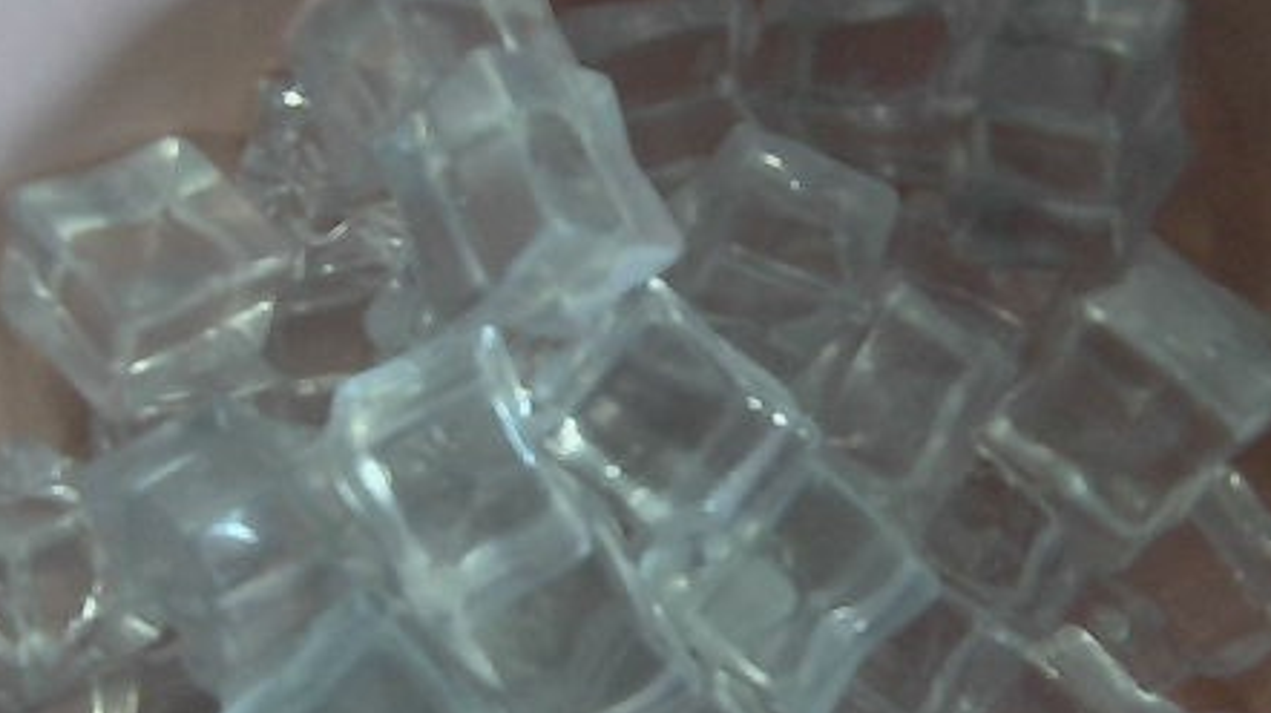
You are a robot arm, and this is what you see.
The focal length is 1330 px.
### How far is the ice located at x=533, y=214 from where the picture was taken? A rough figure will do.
14 cm

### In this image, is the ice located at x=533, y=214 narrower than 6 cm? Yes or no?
yes

